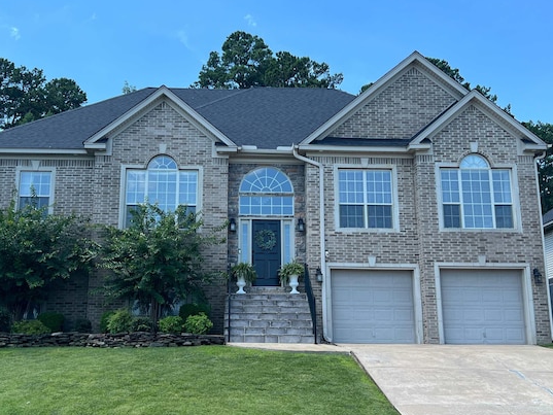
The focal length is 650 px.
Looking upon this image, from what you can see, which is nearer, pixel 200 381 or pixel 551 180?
pixel 200 381

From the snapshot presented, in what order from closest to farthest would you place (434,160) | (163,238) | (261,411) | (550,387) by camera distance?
1. (261,411)
2. (550,387)
3. (163,238)
4. (434,160)

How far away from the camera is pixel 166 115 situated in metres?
18.4

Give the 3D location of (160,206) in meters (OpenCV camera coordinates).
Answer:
(-3.22, -0.03, 17.95)

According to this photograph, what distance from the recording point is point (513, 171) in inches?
715

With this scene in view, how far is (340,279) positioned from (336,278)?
119mm

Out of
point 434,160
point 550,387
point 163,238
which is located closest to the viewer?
point 550,387

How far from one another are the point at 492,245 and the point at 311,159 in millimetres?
5423

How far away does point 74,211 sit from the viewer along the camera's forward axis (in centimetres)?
1791

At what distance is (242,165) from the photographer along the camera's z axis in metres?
18.8

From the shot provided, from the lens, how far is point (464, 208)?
17.9 m

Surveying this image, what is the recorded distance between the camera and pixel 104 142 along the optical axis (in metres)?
18.0

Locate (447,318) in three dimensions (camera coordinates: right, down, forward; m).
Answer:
(4.53, 2.95, 17.40)

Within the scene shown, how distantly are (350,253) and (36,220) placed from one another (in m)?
8.24

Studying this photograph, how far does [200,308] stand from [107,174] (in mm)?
4716

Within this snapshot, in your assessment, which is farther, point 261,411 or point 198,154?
point 198,154

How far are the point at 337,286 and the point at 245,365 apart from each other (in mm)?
6017

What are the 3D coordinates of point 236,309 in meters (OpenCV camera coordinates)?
(-1.03, 2.60, 16.60)

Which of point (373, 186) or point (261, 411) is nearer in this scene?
point (261, 411)

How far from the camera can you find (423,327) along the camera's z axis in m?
17.2

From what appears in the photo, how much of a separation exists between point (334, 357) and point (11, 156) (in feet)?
36.4

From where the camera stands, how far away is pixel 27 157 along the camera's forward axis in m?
18.4

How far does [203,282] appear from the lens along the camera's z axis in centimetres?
1694
